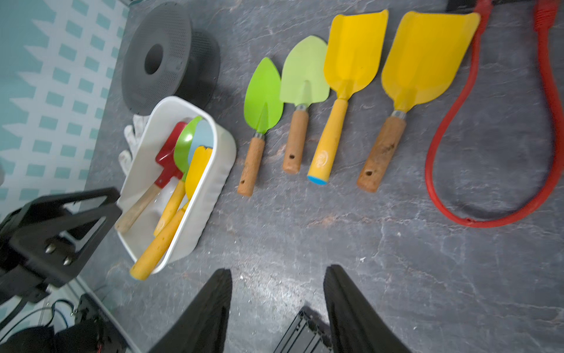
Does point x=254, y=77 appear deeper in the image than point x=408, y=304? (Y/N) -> Y
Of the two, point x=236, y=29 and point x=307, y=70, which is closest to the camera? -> point x=307, y=70
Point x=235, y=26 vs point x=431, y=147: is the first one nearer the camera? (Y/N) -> N
